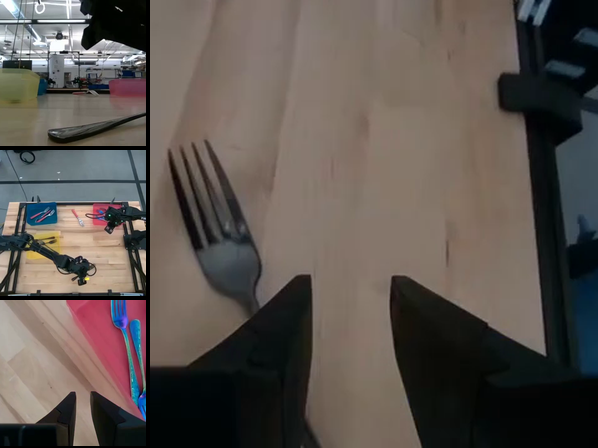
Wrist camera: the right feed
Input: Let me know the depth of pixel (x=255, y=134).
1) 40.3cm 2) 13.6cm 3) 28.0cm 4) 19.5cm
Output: 4)
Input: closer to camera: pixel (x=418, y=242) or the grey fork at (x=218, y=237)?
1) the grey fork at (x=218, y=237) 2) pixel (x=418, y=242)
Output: 1)
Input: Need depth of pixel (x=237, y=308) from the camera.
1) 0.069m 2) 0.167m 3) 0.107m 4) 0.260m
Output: 2)
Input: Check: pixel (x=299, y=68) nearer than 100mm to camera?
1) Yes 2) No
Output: 2)
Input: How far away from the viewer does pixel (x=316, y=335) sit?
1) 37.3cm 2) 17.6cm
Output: 2)
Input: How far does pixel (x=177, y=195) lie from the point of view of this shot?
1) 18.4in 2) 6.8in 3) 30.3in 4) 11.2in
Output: 2)
